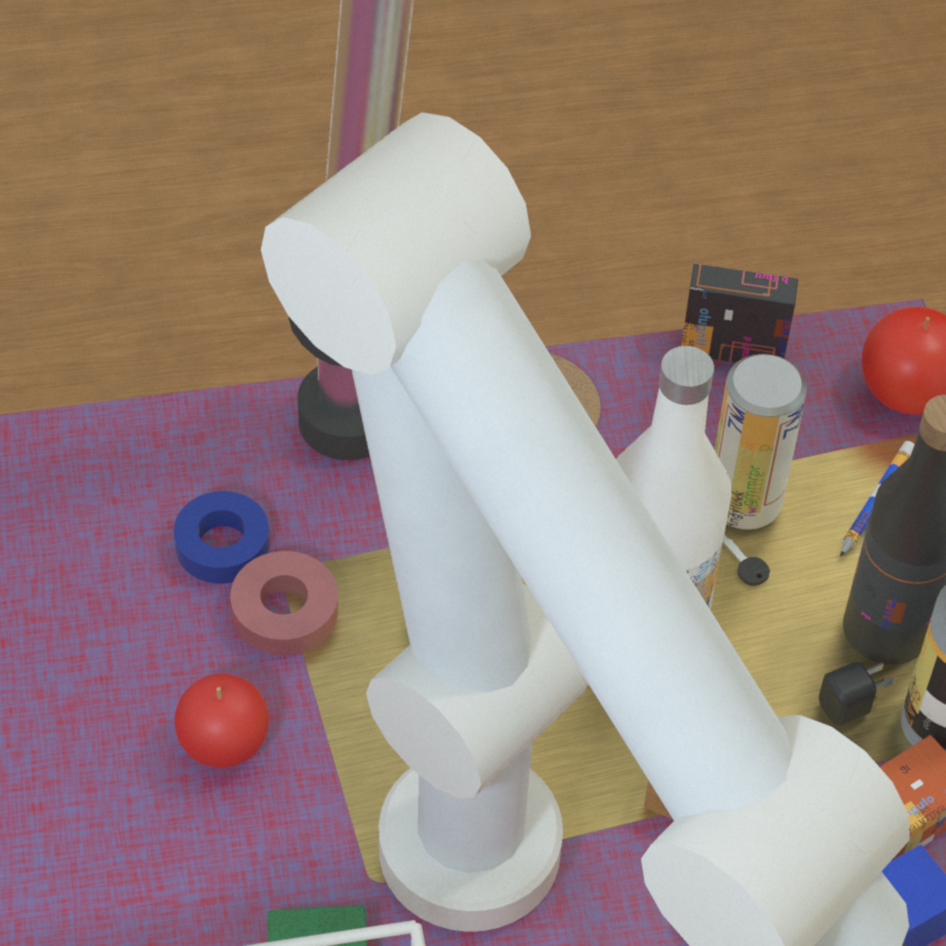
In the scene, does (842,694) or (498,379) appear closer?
(498,379)

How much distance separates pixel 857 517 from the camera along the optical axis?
171.8 cm

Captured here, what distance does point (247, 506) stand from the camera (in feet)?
5.561

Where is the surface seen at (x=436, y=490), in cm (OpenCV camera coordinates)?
(-1.8, 0.9, 124.6)

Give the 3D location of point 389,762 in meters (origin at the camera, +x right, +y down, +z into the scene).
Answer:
(-0.054, 0.187, 1.597)

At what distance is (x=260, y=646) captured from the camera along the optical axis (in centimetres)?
164.1

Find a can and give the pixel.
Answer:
(759, 436)

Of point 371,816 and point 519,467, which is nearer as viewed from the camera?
point 519,467

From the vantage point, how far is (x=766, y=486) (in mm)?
1676

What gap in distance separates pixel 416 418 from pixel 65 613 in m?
0.527

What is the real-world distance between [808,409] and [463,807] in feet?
1.586

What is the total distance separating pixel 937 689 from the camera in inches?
61.21

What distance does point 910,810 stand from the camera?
154.3 centimetres

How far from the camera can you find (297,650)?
164.2cm

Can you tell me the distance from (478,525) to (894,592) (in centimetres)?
41.9

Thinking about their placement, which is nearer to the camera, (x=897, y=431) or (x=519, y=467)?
(x=519, y=467)

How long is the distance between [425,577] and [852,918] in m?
0.290

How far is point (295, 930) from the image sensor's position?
149.6 cm
